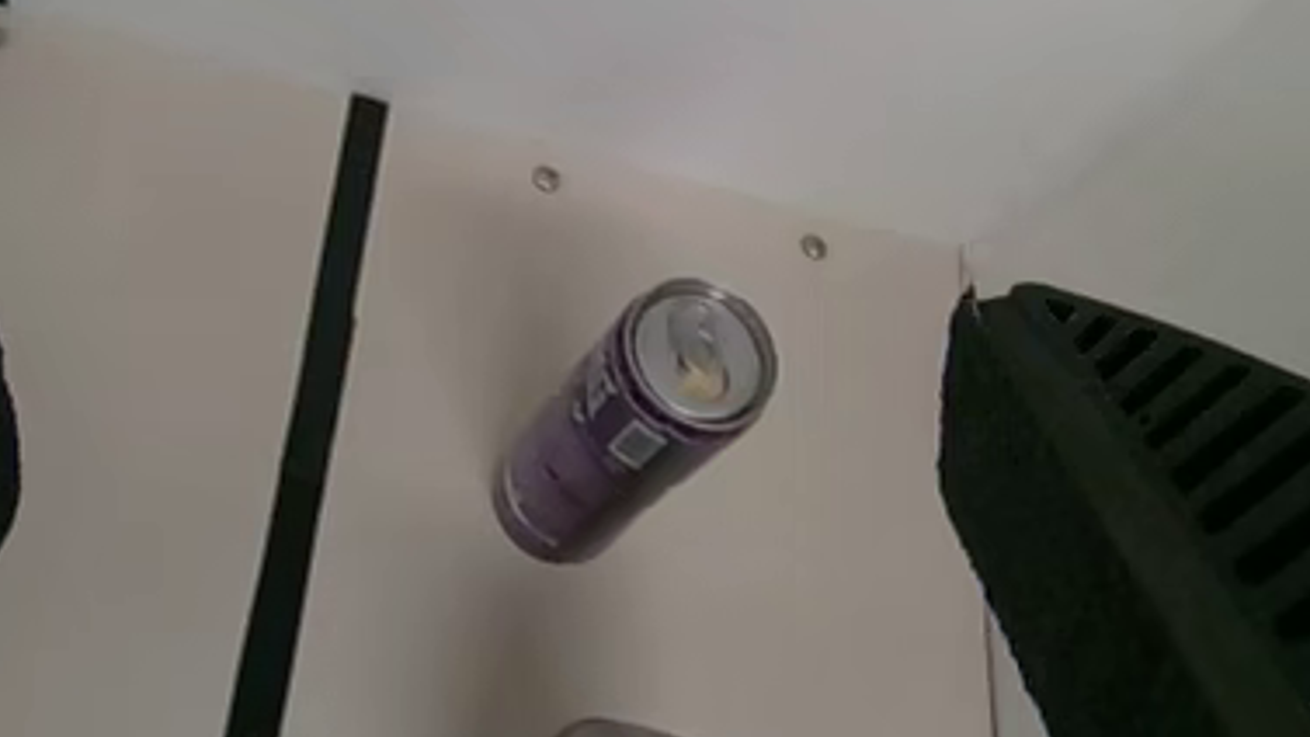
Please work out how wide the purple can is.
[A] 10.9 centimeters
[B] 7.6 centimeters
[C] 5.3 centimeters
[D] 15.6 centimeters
[C]

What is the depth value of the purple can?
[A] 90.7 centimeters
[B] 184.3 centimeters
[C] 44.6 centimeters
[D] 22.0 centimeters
[C]

